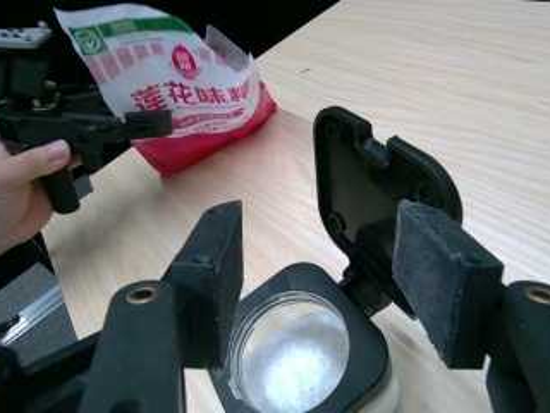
Q: From where this photo was taken, how far away is the point at column 19, row 338?
A. 0.360 metres
B. 1.246 metres
C. 2.317 metres
D. 0.670 metres
A: B. 1.246 metres
Q: Out of the point at column 133, row 234 and the point at column 2, row 78, which is closer in?
A. the point at column 2, row 78
B. the point at column 133, row 234
A: A. the point at column 2, row 78
Q: How far away from the viewer does the point at column 116, row 241 sit?
A. 0.391 metres
B. 0.856 metres
C. 0.179 metres
A: A. 0.391 metres
Q: Which one is more distant from the lens: the point at column 451, row 148 or the point at column 303, row 160?
A. the point at column 451, row 148
B. the point at column 303, row 160
A: B. the point at column 303, row 160
Q: Please tell me the depth of the point at column 451, row 67 as seen from the camera.
A. 0.809 metres
B. 0.394 metres
A: B. 0.394 metres
